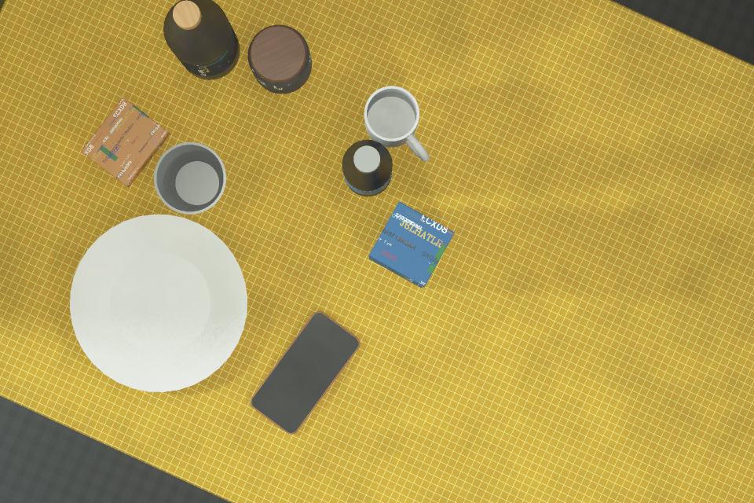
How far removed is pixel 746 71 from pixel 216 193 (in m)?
0.68

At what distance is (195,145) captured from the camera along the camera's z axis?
235.2cm

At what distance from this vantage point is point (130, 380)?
2.42 m

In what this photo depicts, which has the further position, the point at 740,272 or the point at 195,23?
the point at 740,272

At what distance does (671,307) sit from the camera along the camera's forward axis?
8.020ft

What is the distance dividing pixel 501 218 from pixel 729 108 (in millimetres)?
318

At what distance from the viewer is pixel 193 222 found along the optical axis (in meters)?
2.42

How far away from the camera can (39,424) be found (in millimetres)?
3170

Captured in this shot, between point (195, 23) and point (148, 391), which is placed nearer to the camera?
point (195, 23)

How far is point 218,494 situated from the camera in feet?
8.00

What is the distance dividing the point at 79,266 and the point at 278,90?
0.33 m

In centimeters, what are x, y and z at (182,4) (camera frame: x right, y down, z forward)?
(-21.4, -27.2, 215.3)

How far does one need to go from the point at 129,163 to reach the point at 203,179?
95mm

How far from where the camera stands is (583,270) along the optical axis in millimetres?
2446

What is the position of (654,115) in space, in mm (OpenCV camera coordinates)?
(348, -170, 2451)

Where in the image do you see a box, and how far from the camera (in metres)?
[411, 245], 2.263 metres

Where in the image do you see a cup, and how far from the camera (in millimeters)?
(189, 178), 2445 millimeters

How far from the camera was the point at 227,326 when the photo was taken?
242.9cm
